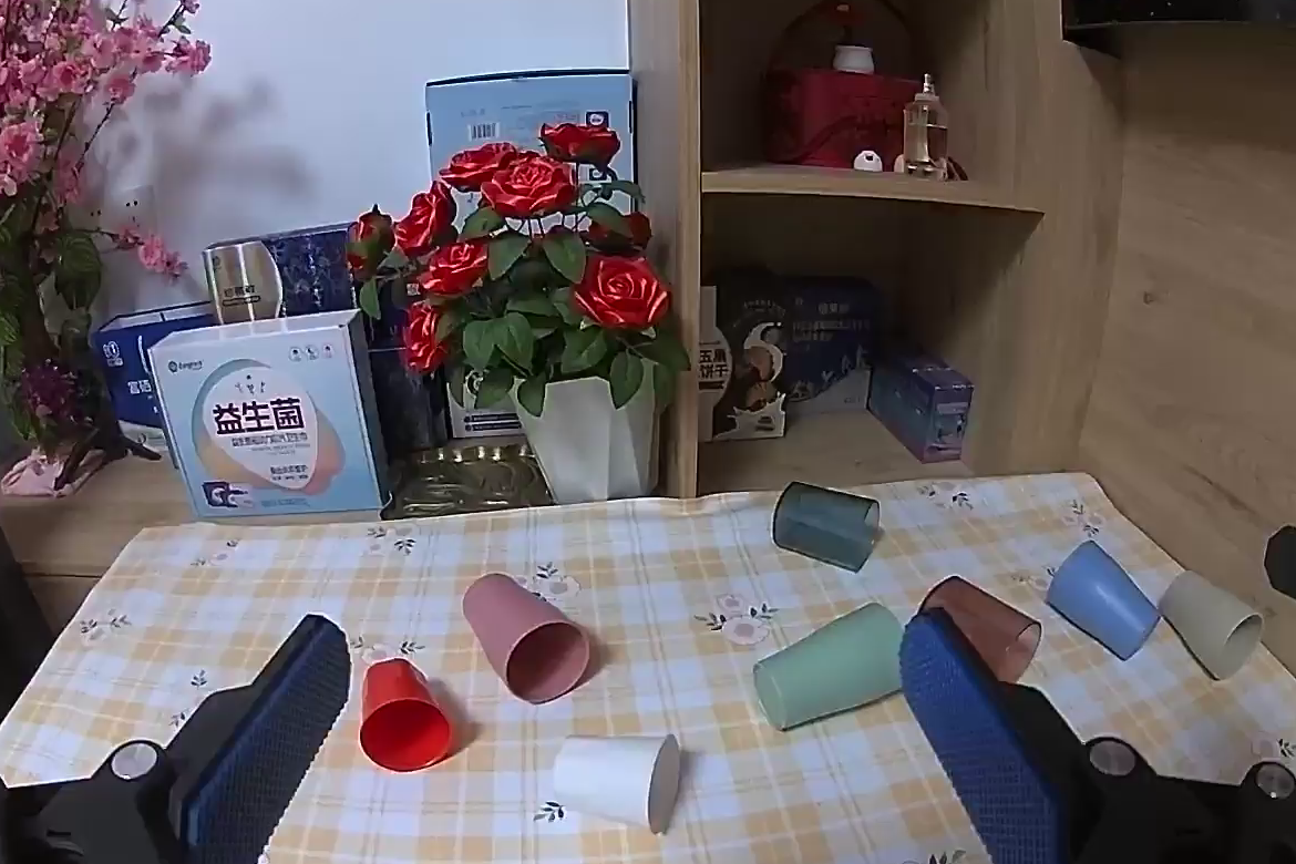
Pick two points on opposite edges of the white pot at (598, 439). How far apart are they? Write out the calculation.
Real size ≈ 13.6 cm
Edges: (530, 447), (654, 433)
Size in the image = sqrt((654 - 530)^2 + (447 - 433)^2) = 125 px
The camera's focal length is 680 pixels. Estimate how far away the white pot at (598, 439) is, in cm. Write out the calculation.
Depth = focal length * real size / size in the image = 680 * 13.6 / 125 = 74.0 cm
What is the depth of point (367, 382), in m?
0.784
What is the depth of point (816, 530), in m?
0.637
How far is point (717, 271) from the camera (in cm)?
93.6
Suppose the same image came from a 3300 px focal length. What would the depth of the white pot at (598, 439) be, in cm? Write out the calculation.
Depth = focal length * real size / size in the image = 3300 * 13.6 / 125 = 359.0 cm
